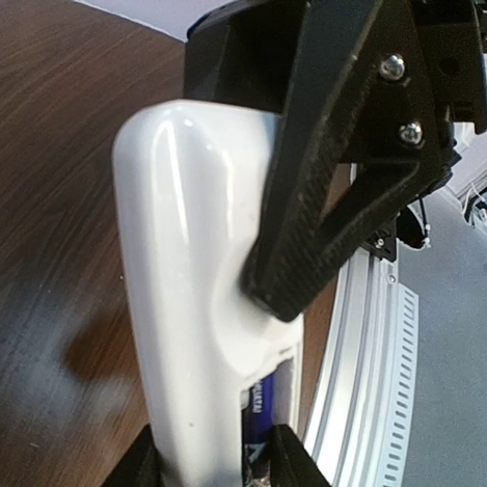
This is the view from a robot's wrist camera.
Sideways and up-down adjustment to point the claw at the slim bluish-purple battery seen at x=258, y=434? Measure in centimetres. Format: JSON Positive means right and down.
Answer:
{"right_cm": 1.0, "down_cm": -1.3}
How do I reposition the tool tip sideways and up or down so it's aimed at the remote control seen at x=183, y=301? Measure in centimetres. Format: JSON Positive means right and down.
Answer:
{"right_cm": -0.6, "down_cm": -5.4}
